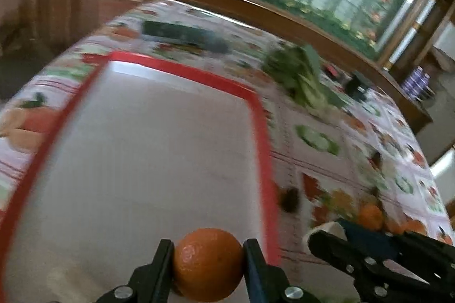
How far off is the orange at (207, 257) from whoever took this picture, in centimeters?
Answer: ~9.9 cm
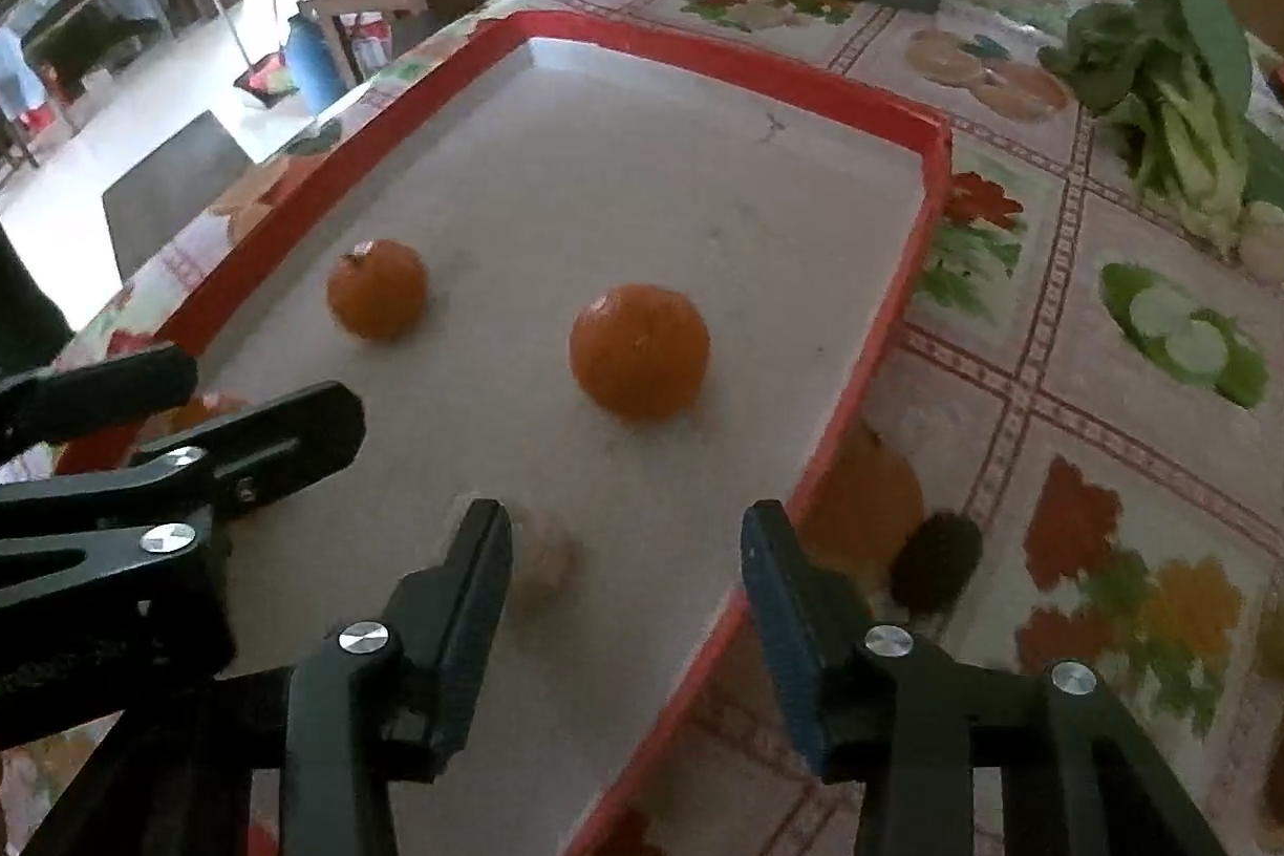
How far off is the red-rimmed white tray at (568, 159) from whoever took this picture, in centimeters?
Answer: ~24.3 cm
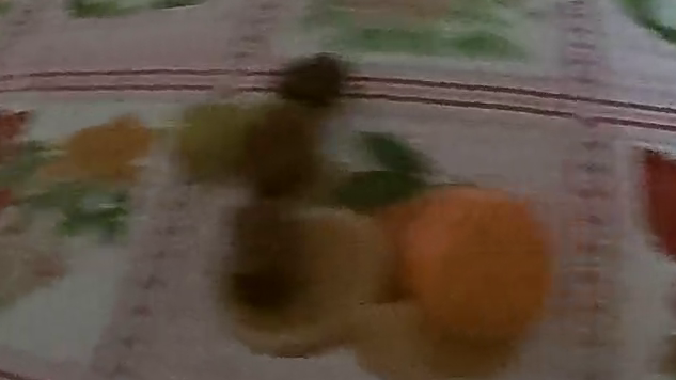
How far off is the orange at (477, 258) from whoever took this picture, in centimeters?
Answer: ~17.1 cm
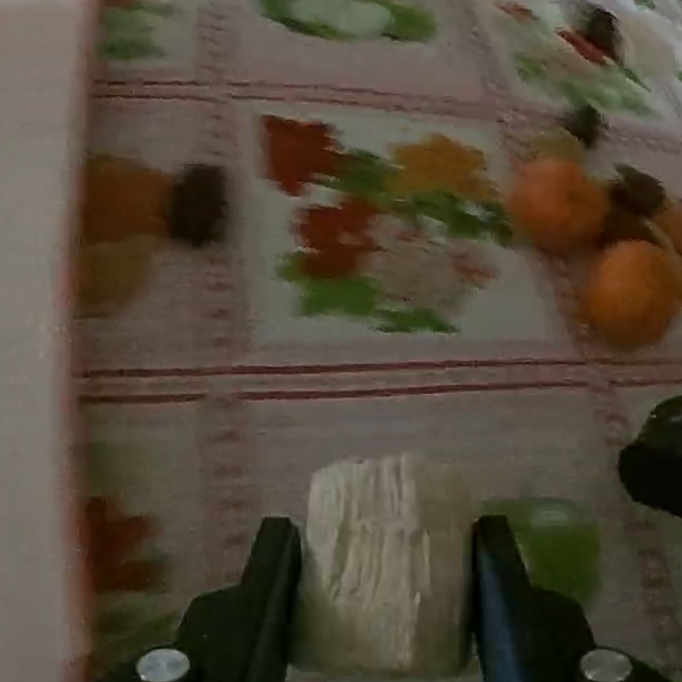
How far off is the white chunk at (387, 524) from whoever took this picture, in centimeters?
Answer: ~10.6 cm
